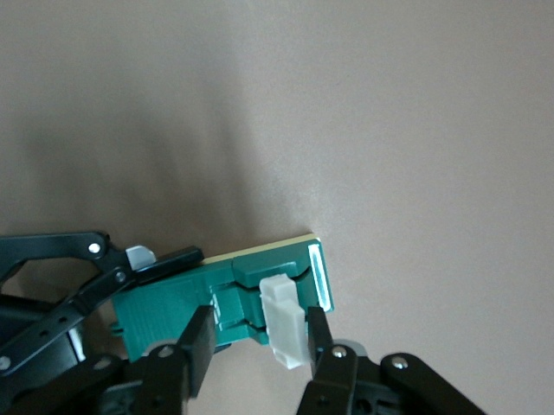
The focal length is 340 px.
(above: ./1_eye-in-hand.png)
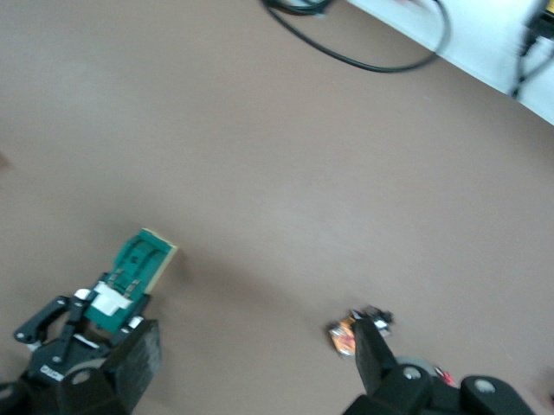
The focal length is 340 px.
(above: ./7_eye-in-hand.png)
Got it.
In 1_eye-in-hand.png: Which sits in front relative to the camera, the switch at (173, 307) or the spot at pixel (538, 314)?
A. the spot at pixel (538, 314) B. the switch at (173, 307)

B

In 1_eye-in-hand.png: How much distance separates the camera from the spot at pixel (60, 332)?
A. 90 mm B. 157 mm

B

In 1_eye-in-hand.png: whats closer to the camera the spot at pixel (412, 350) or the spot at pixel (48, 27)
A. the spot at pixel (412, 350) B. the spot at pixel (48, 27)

B

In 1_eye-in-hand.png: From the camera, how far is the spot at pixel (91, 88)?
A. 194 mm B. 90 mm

A

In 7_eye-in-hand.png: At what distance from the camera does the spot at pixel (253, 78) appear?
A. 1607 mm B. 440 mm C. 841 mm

B

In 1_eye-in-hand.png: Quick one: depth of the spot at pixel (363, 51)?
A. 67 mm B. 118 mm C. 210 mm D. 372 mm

C

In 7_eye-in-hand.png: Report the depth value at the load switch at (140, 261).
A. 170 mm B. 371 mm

B

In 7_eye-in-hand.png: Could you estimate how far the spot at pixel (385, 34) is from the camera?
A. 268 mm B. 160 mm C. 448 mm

C

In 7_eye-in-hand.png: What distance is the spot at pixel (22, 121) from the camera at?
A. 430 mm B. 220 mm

A

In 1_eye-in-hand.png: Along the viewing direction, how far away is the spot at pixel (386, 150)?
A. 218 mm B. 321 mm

A

